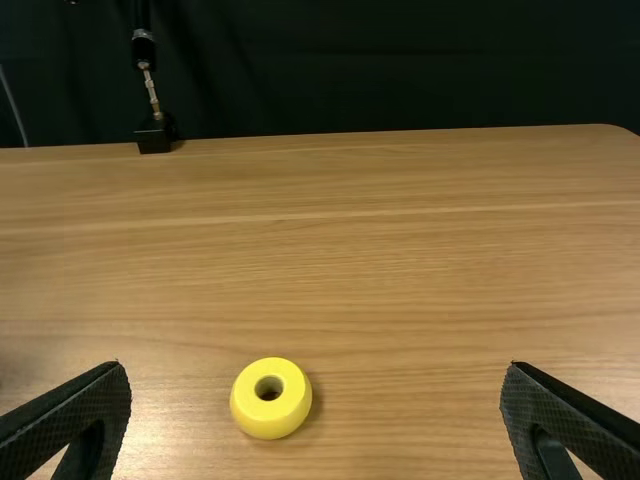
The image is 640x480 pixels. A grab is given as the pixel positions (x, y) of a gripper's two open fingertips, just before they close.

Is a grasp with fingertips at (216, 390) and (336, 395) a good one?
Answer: Yes

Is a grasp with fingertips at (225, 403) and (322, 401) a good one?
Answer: Yes

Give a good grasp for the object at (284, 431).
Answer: [[216, 417], [328, 390]]

